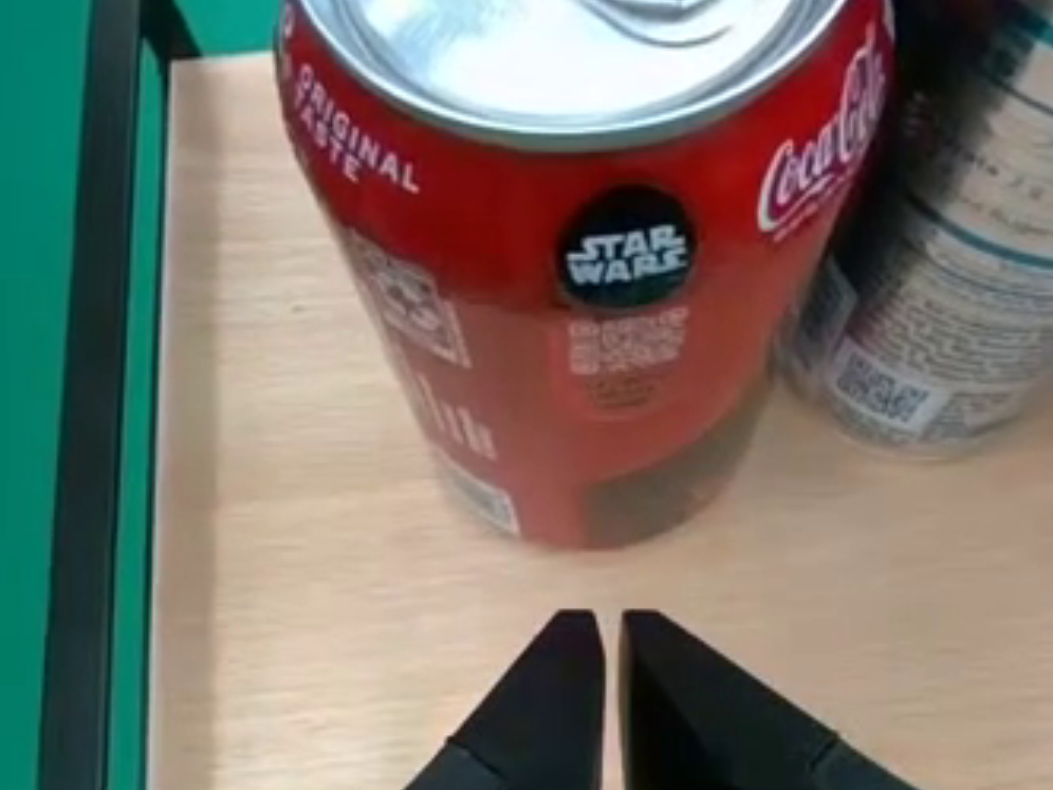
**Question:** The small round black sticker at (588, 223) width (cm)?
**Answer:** Something like 1.3 cm.

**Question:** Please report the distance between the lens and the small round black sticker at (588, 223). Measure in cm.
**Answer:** About 9.4 cm.

